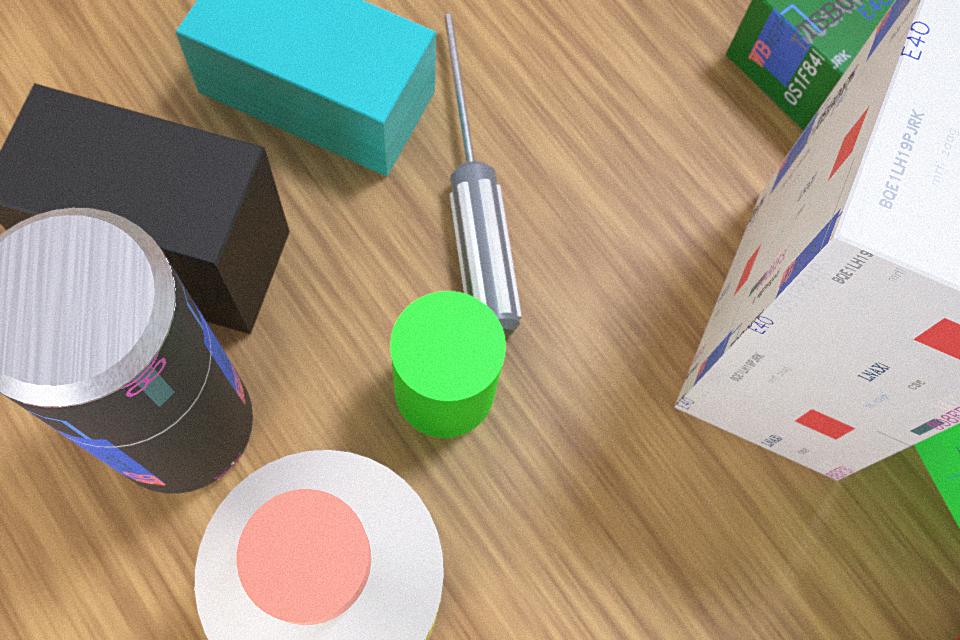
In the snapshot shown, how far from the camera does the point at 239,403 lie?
34.8 centimetres

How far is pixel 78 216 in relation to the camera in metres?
0.26

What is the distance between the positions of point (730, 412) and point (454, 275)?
4.65 inches

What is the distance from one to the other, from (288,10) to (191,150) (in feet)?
0.27

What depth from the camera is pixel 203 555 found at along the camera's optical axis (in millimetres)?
269

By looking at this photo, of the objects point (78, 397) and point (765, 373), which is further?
point (765, 373)

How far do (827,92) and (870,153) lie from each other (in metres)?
0.17

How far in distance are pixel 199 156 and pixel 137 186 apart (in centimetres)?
2.2

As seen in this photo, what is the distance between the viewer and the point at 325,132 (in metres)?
0.40

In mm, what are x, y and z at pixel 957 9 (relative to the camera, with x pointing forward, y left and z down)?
(261, -122, -79)

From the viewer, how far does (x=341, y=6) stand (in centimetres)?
39.0

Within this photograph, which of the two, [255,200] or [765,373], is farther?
[255,200]

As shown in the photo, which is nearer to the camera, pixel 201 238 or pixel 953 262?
pixel 953 262

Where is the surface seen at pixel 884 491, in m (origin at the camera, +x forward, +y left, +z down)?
(0.384, -0.152, 0.065)

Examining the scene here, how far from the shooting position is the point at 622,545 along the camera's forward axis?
1.220 ft

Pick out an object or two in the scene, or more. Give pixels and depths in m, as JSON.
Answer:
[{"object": "screwdriver", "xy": [481, 220], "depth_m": 0.391}, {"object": "cylinder", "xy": [446, 363], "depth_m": 0.334}]

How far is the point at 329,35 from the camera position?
0.39 metres

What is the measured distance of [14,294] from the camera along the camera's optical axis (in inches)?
9.89
